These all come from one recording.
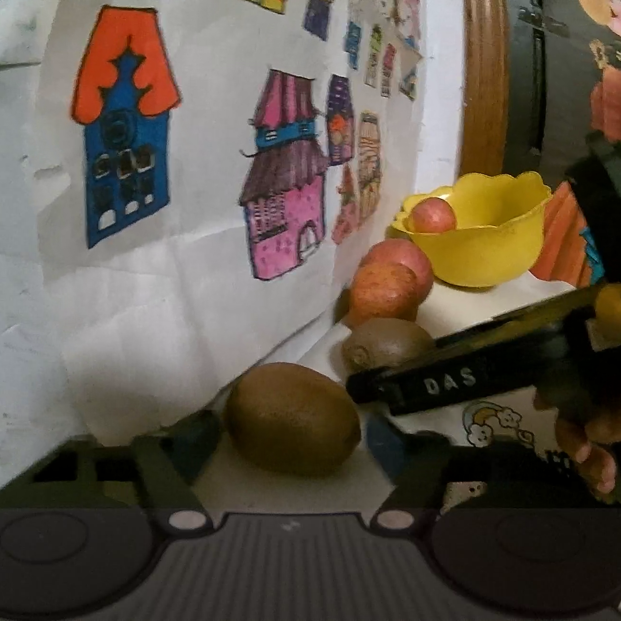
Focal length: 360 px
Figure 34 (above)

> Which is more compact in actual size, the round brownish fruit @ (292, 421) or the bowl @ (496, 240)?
round brownish fruit
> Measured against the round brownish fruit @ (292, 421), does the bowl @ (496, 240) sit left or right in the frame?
right
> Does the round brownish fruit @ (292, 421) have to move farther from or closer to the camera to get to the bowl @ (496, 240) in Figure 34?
farther
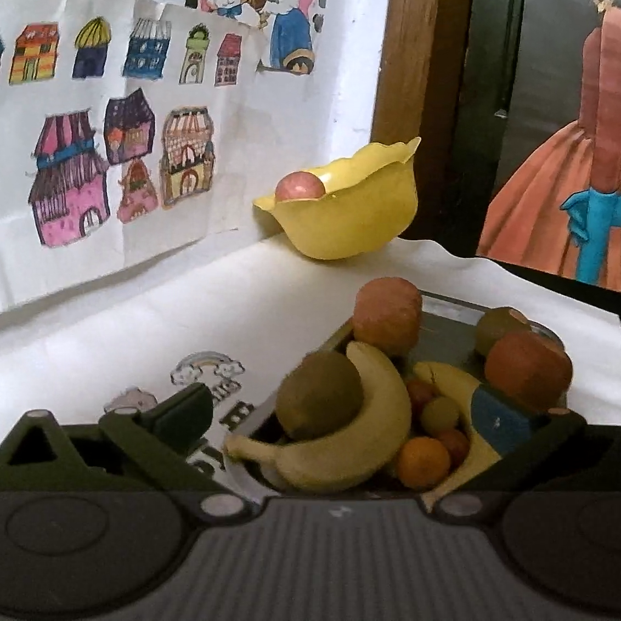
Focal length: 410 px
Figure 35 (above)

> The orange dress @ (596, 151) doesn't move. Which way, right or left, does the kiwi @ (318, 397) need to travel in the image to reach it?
right
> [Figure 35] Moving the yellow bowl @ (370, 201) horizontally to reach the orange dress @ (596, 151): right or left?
right
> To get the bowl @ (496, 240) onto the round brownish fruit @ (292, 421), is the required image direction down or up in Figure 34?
down
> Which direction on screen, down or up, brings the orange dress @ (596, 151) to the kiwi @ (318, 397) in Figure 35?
down
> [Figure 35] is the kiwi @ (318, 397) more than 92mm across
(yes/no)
no
